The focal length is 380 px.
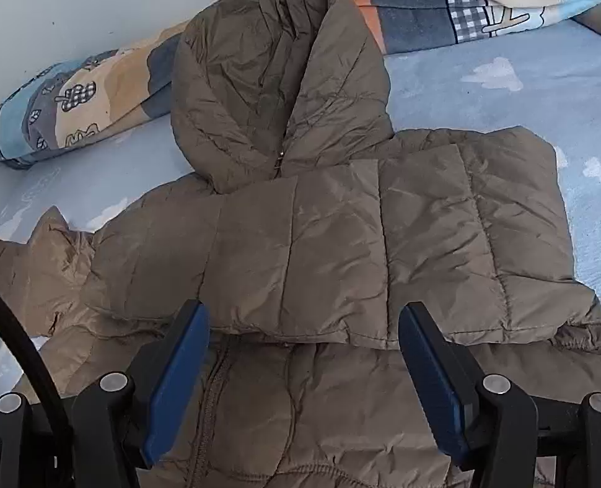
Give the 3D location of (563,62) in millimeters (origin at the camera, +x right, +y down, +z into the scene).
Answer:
(391, -258, 415)

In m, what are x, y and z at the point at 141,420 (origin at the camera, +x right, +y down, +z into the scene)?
(-0.033, 0.038, 0.069)

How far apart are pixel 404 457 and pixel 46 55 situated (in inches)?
57.19

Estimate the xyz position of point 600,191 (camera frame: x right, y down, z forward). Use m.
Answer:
(0.278, -0.041, 0.269)

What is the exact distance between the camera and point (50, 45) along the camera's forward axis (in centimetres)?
99.7

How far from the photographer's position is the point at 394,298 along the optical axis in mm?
232

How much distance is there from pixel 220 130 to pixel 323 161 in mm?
136

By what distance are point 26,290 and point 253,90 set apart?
0.39 metres

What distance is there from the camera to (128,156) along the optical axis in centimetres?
65.5

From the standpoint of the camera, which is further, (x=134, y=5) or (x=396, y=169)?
(x=134, y=5)

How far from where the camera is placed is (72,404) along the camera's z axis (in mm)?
69

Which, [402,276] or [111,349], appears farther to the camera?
[111,349]

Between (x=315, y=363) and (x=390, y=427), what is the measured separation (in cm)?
6.7

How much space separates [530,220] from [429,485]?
17.6 cm

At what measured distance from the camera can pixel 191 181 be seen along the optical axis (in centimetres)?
45.7

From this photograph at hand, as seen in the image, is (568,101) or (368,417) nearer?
(368,417)

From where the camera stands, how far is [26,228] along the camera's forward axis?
62.9cm

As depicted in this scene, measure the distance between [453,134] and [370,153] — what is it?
8.6 centimetres

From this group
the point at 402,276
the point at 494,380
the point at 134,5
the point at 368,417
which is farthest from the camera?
the point at 134,5

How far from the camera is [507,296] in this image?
199 mm

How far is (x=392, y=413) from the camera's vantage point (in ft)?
0.65

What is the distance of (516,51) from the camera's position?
1.539ft

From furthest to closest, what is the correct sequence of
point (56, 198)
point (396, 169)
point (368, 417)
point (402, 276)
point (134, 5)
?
1. point (134, 5)
2. point (56, 198)
3. point (396, 169)
4. point (402, 276)
5. point (368, 417)
